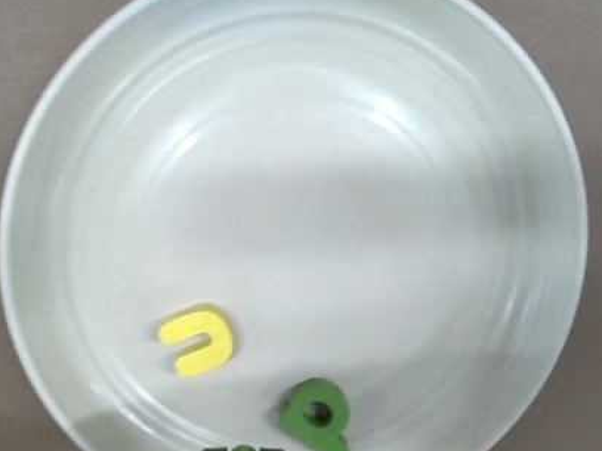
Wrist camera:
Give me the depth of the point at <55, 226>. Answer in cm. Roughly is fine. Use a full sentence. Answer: The range from the camera to the point at <55, 226> is 19 centimeters.
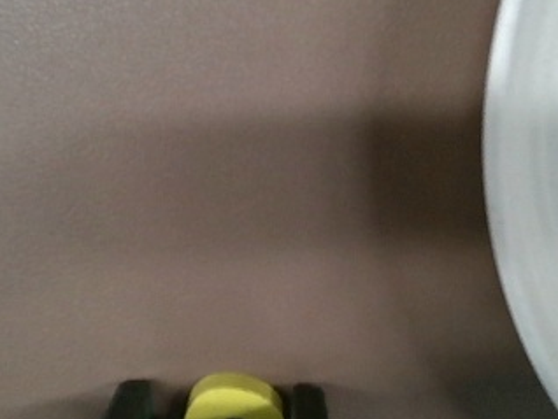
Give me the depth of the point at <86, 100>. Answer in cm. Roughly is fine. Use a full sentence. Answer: The range from the camera to the point at <86, 100> is 14 centimeters.
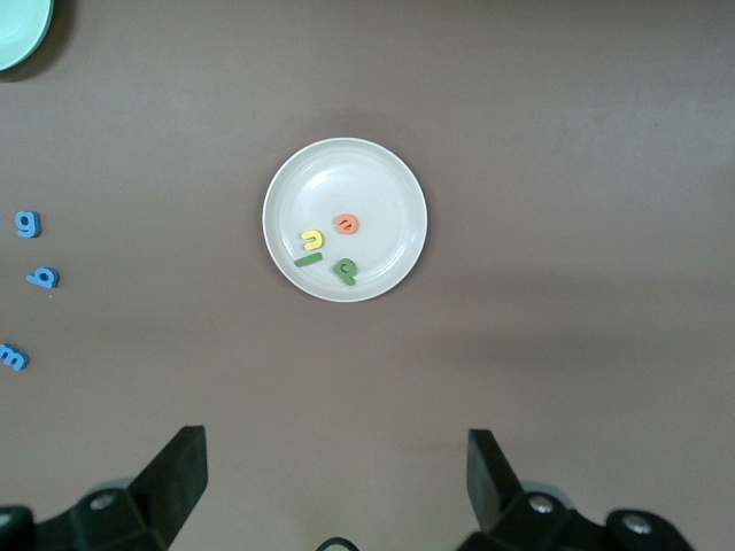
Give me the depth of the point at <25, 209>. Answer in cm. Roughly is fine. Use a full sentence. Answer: The range from the camera to the point at <25, 209> is 56 centimeters.
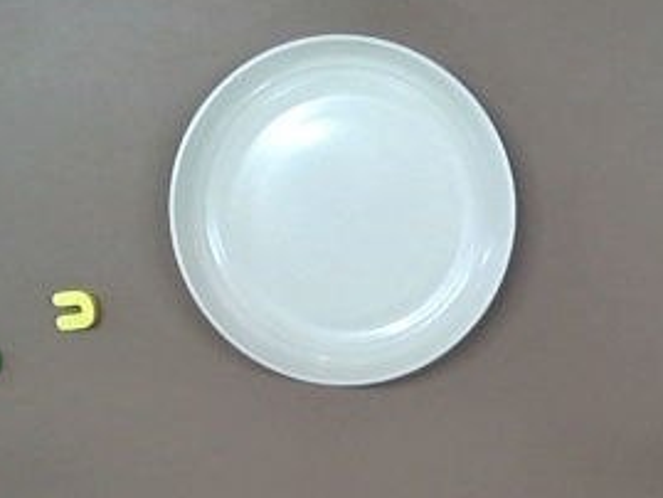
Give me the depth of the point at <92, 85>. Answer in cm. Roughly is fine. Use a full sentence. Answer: The range from the camera to the point at <92, 85> is 59 centimeters.
